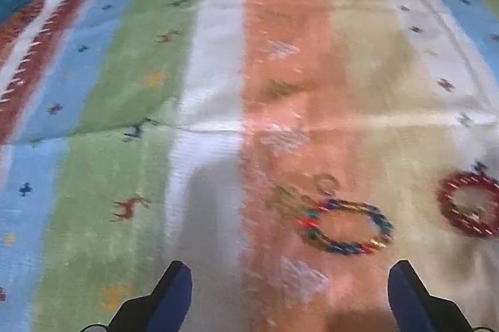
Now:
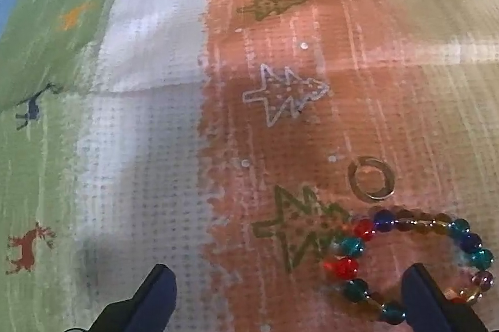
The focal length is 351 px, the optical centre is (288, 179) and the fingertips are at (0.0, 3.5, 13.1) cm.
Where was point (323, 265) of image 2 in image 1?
[298, 222]
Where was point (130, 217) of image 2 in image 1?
[199, 194]
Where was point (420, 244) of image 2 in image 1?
[350, 217]
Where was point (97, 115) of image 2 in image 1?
[181, 140]
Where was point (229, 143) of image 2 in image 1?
[254, 162]
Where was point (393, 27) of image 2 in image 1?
[349, 106]
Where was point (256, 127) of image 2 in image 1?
[268, 155]
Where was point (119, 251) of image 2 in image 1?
[191, 211]
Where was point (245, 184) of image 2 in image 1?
[261, 182]
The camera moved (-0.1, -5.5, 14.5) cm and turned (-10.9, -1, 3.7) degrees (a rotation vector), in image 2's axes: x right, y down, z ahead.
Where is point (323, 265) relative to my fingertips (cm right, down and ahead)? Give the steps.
In image 1: (298, 222)
Lens distortion: small
Corrected for the turn = (298, 222) rotated by (10.9, 1, -3.7) degrees = (305, 154)
Shift in y = 154 - 265 = -111 px
Pixels from centre = 154 - 179 = -25 px
Depth = (focal length * move down - pixels from centre * move ahead) / shift = (351 * (-5.5) - (-25) * 14.5) / (-111) = (-1930.5 - (-362.5)) / (-111) = -1568 / (-111) = 14.1 cm
Right of the camera = (x - centre x) * depth / focal length = (323 - 288) * 14.1 / 351 = 1.4 cm
Down from the camera = (y - centre y) * depth / focal length = (265 - 179) * 14.1 / 351 = 3.5 cm
From the fingertips = (right, down, depth) - fingertips = (1.4, 3.5, 14.1) - (0.0, 3.5, 13.1) = (1.4, 0.0, 1.0) cm
Between the fingers? maybe
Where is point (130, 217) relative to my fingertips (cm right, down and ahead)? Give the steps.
In image 1: (199, 194)
Lens distortion: large, but it has little effect on this depth
Corrected for the turn = (199, 194) rotated by (10.9, 1, -3.7) degrees = (204, 133)
Shift in y = 133 - 217 = -84 px
Pixels from centre = 133 - 179 = -46 px
Depth = (focal length * move down - pixels from centre * move ahead) / shift = (351 * (-5.5) - (-46) * 14.5) / (-84) = (-1930.5 - (-667)) / (-84) = -1263.5 / (-84) = 15.0 cm
Right of the camera ~ -7.3 cm
Down from the camera ~ 1.8 cm
From the fingertips = (right, down, depth) - fingertips = (-7.3, 1.8, 15.0) - (0.0, 3.5, 13.1) = (-7.3, -1.7, 1.9) cm
Between the fingers? no
